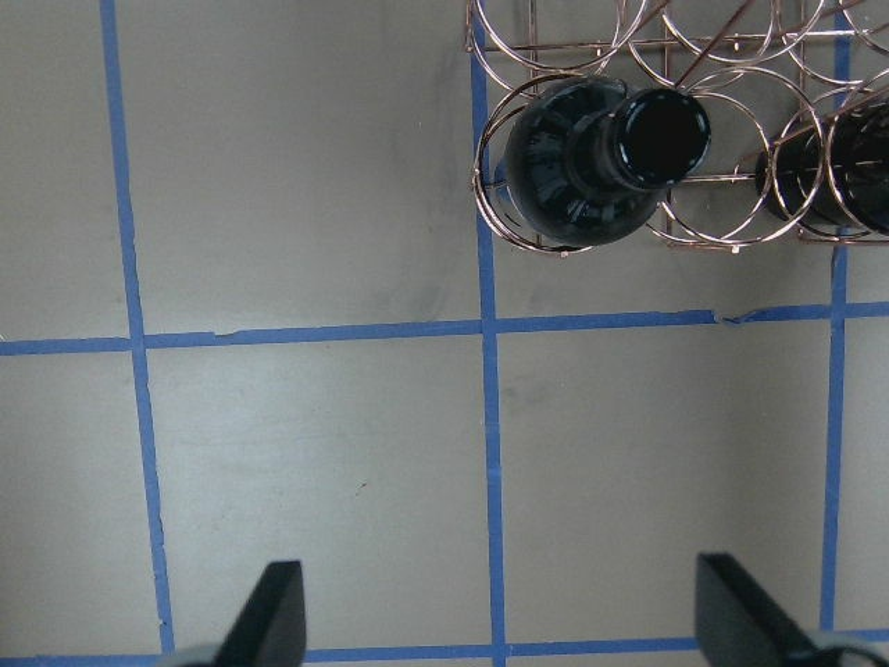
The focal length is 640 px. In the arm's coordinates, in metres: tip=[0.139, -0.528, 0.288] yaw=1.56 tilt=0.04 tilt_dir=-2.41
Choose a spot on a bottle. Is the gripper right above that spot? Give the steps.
Bottle: pixel (597, 149)
Where the gripper would land: (477, 391)
Gap right in the picture ≈ 0.036 m
Gap up in the picture ≈ 0.114 m
Picture right, in the arm's axes = (cos(yaw), sin(yaw)) = (cos(1.56), sin(1.56)) = (0.011, 1.000)
Picture up, in the arm's axes = (-sin(yaw), cos(yaw)) = (-1.000, 0.011)
Move = gap right * picture right + gap up * picture up = 0.036 * (0.011, 1.000) + 0.114 * (-1.000, 0.011) = (-0.114, 0.037) m
Target = tip + move = (0.139, -0.528) + (-0.114, 0.037) = (0.025, -0.491) m
Length of the move = sqrt((-0.114)^2 + 0.037^2) = 0.120 m
Lined up (within 0.02 m)? 0.120 >= 0.02, so no
